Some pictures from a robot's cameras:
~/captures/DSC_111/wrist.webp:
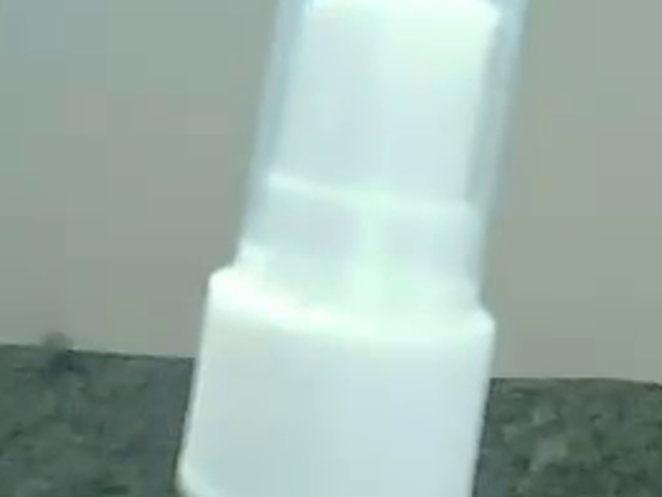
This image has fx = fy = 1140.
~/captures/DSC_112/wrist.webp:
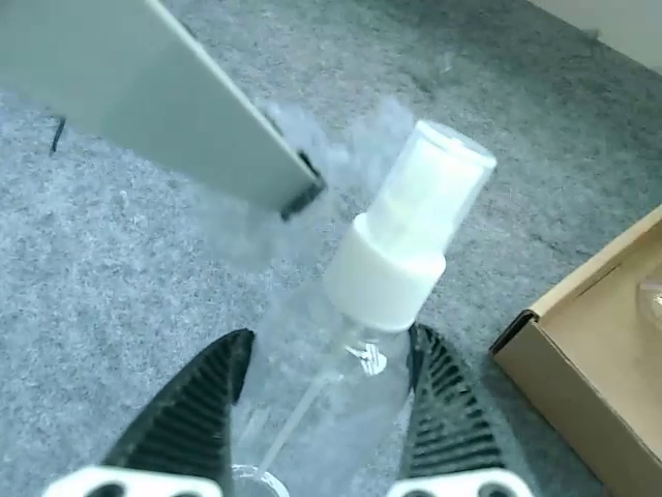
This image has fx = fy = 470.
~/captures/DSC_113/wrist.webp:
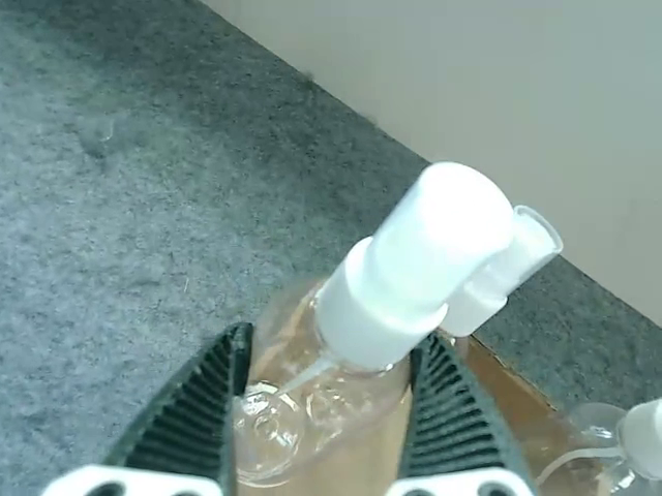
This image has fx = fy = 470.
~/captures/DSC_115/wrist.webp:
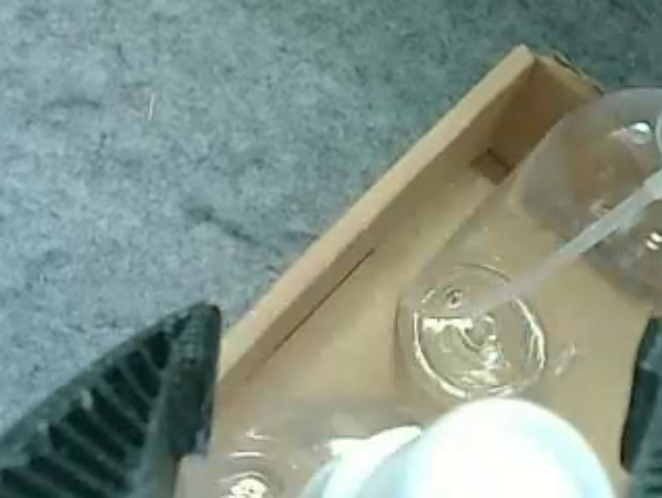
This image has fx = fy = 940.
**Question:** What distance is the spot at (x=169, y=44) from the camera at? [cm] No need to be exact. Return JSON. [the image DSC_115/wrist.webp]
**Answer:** {"answer_cm": 25}

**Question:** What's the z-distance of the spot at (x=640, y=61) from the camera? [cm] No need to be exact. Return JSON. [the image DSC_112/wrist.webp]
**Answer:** {"answer_cm": 37}

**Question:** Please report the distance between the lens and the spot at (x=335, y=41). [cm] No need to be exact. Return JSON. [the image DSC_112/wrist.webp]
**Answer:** {"answer_cm": 35}

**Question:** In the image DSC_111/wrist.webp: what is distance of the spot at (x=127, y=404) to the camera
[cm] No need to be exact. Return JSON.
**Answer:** {"answer_cm": 33}

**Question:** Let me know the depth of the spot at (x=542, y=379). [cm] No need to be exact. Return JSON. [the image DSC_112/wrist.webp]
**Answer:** {"answer_cm": 18}

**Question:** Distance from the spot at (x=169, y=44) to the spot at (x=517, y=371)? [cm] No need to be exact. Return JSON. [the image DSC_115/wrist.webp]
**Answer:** {"answer_cm": 13}

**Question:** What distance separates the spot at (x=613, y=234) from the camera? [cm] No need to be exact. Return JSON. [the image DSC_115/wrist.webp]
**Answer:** {"answer_cm": 17}

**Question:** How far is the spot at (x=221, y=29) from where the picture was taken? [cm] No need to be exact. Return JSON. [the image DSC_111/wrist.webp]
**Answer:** {"answer_cm": 29}

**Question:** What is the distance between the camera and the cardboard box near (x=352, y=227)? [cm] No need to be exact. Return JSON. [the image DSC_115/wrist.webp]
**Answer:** {"answer_cm": 20}

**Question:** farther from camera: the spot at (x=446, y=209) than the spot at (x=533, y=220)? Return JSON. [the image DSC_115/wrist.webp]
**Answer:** {"answer": true}

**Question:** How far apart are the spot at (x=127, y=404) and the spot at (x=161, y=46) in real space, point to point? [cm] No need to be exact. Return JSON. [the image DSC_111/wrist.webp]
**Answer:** {"answer_cm": 10}

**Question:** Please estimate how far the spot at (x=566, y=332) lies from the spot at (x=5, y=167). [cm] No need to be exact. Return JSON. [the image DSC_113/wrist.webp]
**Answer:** {"answer_cm": 35}

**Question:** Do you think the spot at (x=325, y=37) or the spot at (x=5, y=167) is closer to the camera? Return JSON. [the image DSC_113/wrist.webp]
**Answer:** {"answer": "spot at (x=5, y=167)"}

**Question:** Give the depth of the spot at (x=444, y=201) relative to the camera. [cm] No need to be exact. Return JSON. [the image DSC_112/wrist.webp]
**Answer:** {"answer_cm": 9}

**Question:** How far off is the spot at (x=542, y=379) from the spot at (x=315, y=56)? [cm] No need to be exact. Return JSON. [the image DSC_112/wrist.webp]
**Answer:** {"answer_cm": 26}

